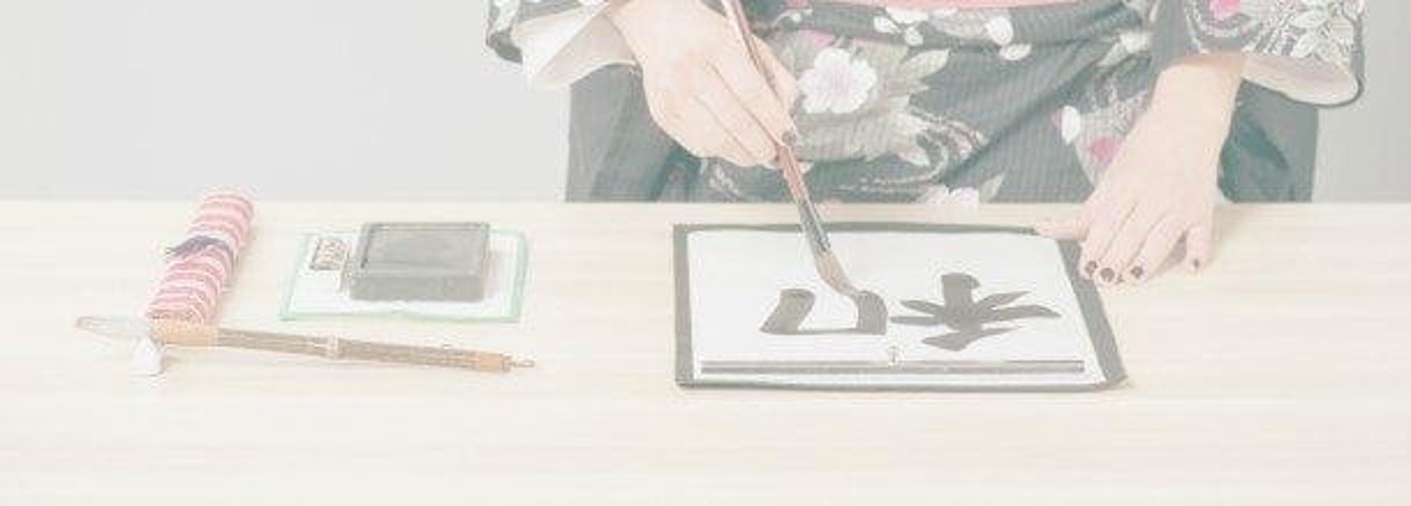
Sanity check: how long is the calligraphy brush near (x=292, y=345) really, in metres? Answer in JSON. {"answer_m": 0.27}
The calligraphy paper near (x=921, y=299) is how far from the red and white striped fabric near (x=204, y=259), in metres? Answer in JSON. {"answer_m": 0.46}
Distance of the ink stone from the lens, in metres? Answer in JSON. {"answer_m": 2.30}
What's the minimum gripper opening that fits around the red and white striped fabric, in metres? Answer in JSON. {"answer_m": 0.04}
